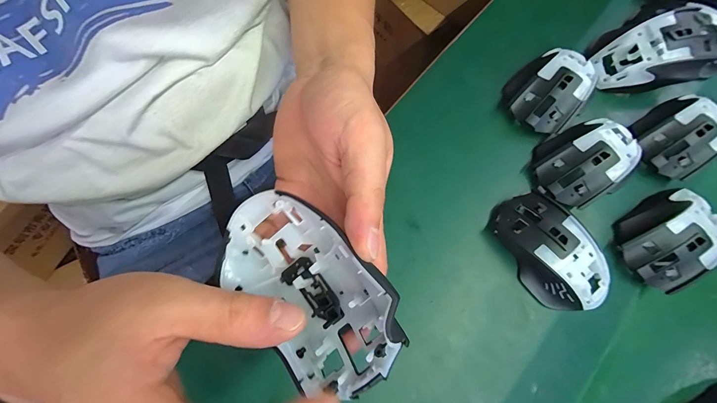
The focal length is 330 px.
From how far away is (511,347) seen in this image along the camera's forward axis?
0.961 feet

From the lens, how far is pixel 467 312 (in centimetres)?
29.7

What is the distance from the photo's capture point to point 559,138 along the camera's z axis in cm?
32.6

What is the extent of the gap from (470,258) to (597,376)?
0.147 meters

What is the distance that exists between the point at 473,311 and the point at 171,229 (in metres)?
0.327

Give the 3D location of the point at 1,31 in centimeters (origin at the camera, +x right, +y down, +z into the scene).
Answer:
(-19.4, -9.2, 17.7)

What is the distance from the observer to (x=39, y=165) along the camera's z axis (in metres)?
0.259

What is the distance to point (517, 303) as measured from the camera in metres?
0.300

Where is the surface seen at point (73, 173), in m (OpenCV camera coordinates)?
(-0.238, -0.023, 0.271)

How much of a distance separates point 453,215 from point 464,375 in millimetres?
145

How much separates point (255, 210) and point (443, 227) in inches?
7.75

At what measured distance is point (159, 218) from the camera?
35.1cm

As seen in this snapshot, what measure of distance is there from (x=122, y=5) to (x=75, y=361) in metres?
0.215

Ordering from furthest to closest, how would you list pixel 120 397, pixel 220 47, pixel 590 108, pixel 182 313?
pixel 590 108, pixel 220 47, pixel 182 313, pixel 120 397

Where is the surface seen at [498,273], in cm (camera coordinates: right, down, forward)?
(13.2, 6.8, 30.5)

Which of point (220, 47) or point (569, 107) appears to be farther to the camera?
point (569, 107)

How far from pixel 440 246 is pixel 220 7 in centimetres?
27.4

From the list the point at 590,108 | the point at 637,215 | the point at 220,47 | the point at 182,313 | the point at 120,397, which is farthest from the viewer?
the point at 590,108

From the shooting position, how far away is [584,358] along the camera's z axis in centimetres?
29.0

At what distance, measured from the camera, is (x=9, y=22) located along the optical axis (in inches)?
6.86

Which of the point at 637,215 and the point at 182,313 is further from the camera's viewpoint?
the point at 637,215

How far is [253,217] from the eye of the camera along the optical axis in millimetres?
191

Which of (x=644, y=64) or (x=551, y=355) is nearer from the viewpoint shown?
(x=551, y=355)
